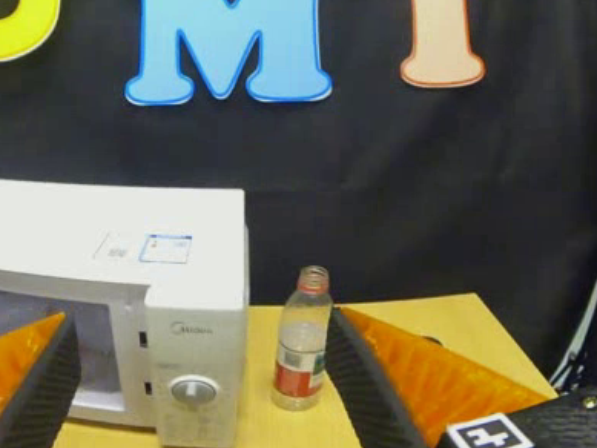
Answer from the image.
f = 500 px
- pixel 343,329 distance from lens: 0.15 meters
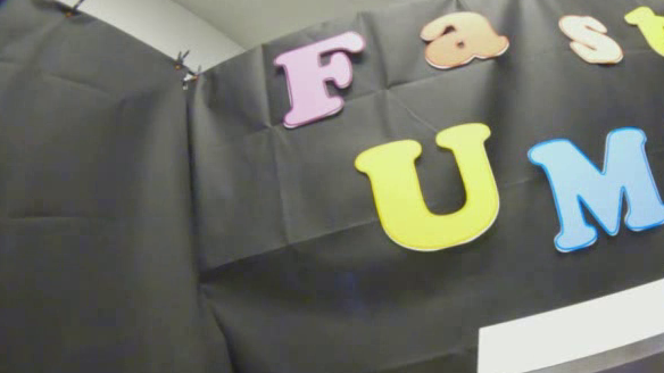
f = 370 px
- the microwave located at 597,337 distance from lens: 0.35 meters
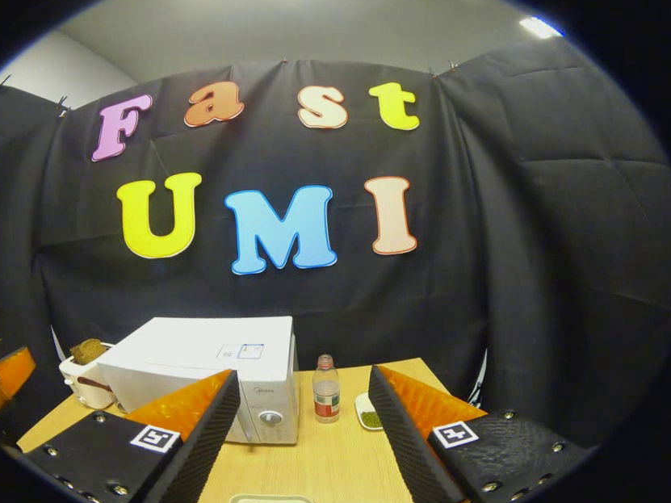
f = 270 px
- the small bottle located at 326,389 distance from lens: 0.47 meters
